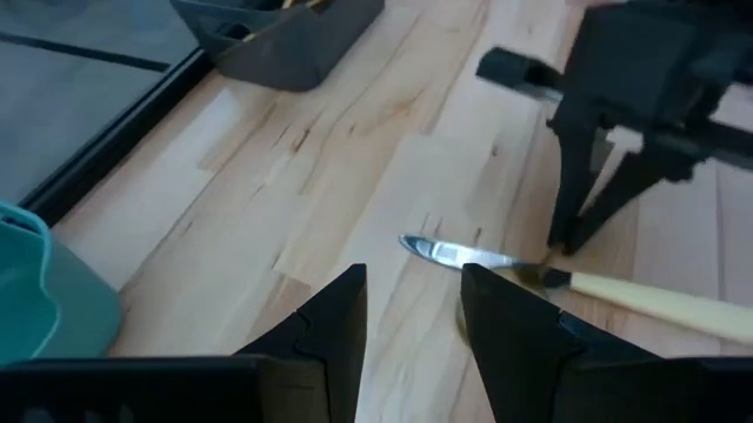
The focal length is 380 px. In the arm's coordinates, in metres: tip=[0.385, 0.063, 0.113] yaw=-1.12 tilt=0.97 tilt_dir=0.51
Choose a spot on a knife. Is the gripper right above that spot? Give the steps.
Knife: pixel (720, 319)
Where the gripper would land: (421, 378)
Offset right in the image: about 0.164 m
Offset up in the image: about 0.025 m
Image right, in the arm's axes = (cos(yaw), sin(yaw)) = (cos(-1.12), sin(-1.12)) = (0.436, -0.900)
Image up, in the arm's axes = (-sin(yaw), cos(yaw)) = (0.900, 0.436)
Move = offset right * image right + offset up * image up = 0.164 * (0.436, -0.900) + 0.025 * (0.900, 0.436) = (0.094, -0.137) m
Goal = tip + move = (0.385, 0.063) + (0.094, -0.137) = (0.479, -0.074) m
Distance to move = sqrt(0.094^2 + (-0.137)^2) = 0.166 m
Lined up (within 0.02 m)? 0.166 >= 0.02, so no
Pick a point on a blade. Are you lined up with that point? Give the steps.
Blade: pixel (451, 254)
Where the gripper would land: (421, 378)
Offset right in the image: about 0.024 m
Offset up in the image: about 0.074 m
Image right, in the arm's axes = (cos(yaw), sin(yaw)) = (cos(-1.12), sin(-1.12)) = (0.436, -0.900)
Image up, in the arm's axes = (-sin(yaw), cos(yaw)) = (0.900, 0.436)
Move = offset right * image right + offset up * image up = 0.024 * (0.436, -0.900) + 0.074 * (0.900, 0.436) = (0.077, 0.011) m
Goal = tip + move = (0.385, 0.063) + (0.077, 0.011) = (0.462, 0.074) m
Distance to move = sqrt(0.077^2 + 0.011^2) = 0.078 m
Lined up (within 0.02 m)? 0.078 >= 0.02, so no
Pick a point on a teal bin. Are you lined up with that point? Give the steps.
Teal bin: pixel (59, 303)
Where the gripper would land: (421, 378)
Offset right in the image: about -0.178 m
Offset up in the image: about 0.026 m
Image right, in the arm's axes = (cos(yaw), sin(yaw)) = (cos(-1.12), sin(-1.12)) = (0.436, -0.900)
Image up, in the arm's axes = (-sin(yaw), cos(yaw)) = (0.900, 0.436)
Move = offset right * image right + offset up * image up = -0.178 * (0.436, -0.900) + 0.026 * (0.900, 0.436) = (-0.054, 0.172) m
Goal = tip + move = (0.385, 0.063) + (-0.054, 0.172) = (0.331, 0.235) m
Distance to move = sqrt((-0.054)^2 + 0.172^2) = 0.180 m
Lined up (within 0.02 m)? 0.180 >= 0.02, so no
